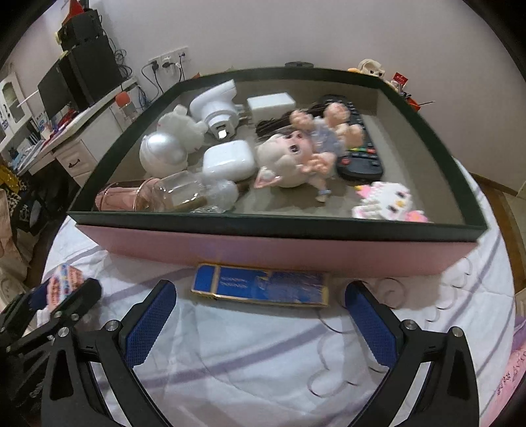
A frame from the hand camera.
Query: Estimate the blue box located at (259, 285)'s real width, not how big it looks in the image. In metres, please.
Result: Something like 0.019 metres.
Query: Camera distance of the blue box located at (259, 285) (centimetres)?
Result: The blue box located at (259, 285) sits about 10.9 centimetres away.
